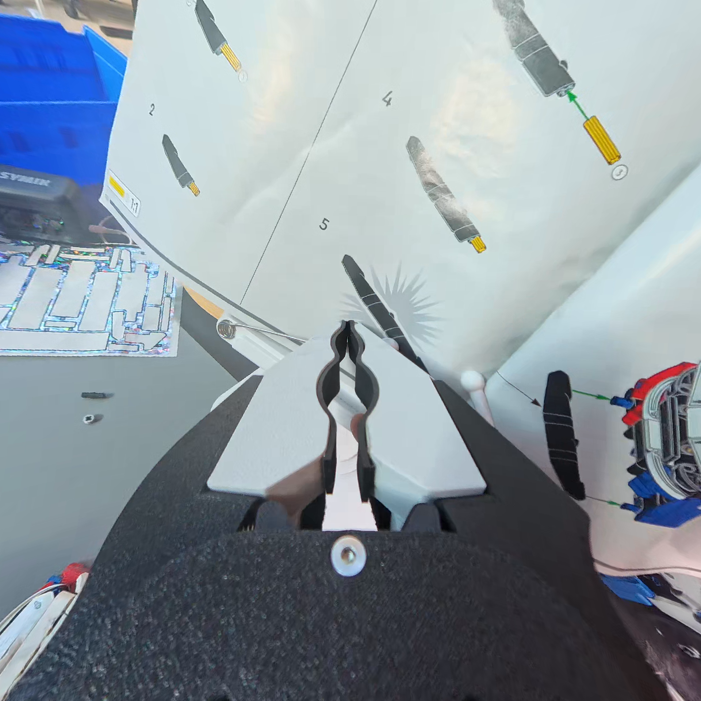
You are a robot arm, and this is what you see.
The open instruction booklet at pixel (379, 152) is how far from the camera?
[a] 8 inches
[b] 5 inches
[b]
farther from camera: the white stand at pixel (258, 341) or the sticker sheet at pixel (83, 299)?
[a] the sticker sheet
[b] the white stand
[a]
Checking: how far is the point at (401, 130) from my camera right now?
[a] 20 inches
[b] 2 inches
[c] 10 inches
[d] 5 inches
[d]
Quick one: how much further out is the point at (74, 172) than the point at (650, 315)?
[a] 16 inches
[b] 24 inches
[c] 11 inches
[c]
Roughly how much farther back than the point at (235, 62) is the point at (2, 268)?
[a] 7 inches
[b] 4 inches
[a]
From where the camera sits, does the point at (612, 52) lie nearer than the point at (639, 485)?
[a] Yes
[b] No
[a]
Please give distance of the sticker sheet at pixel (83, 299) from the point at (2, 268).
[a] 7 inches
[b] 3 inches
[b]
